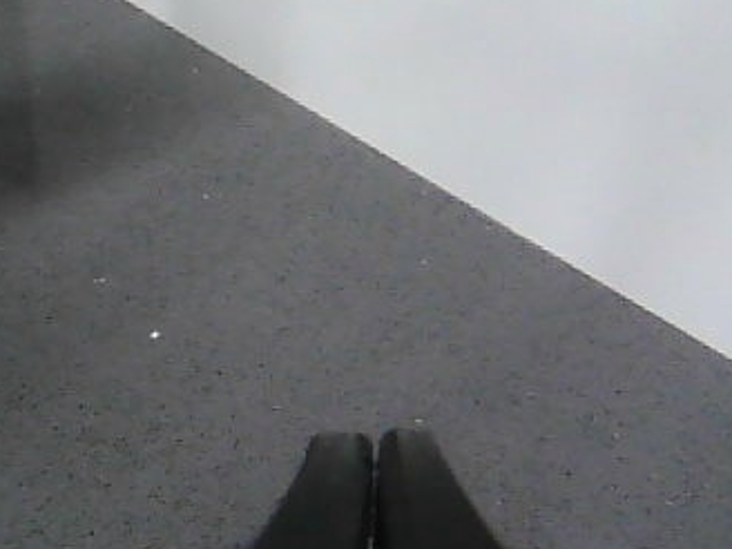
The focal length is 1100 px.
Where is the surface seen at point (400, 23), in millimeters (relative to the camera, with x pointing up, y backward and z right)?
(187, -817, 26)

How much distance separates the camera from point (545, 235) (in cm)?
82.3

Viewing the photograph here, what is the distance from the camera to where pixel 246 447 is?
0.63 meters

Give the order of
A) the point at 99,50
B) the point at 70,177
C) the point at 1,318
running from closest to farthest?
the point at 1,318 → the point at 70,177 → the point at 99,50

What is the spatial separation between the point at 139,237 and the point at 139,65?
0.22 m

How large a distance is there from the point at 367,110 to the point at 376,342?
0.23 metres

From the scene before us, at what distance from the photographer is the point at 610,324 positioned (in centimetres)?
77.7

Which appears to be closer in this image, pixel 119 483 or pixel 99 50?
pixel 119 483

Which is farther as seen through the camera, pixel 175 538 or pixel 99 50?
pixel 99 50

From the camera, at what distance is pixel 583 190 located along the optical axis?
785 mm

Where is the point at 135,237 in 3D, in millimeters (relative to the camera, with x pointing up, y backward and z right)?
(25, -745, -154)

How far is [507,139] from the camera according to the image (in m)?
0.81

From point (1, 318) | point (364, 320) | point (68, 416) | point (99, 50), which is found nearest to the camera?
point (68, 416)

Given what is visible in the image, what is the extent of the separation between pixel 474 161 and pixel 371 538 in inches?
29.38

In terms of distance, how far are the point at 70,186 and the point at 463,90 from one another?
28.9 centimetres

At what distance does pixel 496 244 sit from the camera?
82.0 centimetres

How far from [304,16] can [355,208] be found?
0.554 ft

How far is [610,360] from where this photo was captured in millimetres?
749

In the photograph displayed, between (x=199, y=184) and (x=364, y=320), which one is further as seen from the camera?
(x=199, y=184)

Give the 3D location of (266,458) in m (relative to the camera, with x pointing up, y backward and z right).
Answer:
(-0.104, -0.628, -0.055)

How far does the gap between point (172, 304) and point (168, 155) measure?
16.1 cm

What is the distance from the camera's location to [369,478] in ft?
0.34

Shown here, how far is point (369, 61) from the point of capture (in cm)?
84.9
